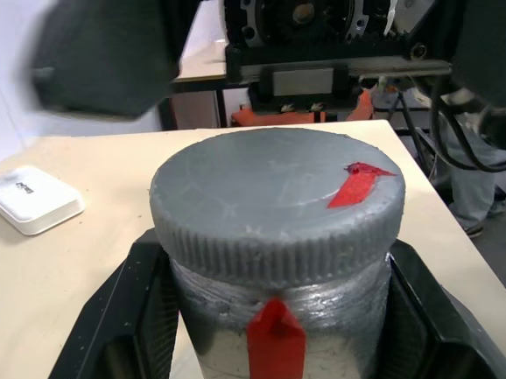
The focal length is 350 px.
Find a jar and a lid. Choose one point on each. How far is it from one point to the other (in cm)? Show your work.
Jar: at (277, 368), depth ~ 6.3 cm
Lid: at (274, 201), depth ~ 6.0 cm
Offset across the image ~ 3.1 cm
Depth offset = 6.3 - 6.0 = 0.3 cm
Total distance = sqrt(offset across the image**2 + depth offset**2) = sqrt(3.1**2 + 0.3**2) = 3.1 cm
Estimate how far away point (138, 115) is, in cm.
8.6
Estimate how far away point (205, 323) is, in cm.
6.7
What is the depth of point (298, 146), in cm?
7.6
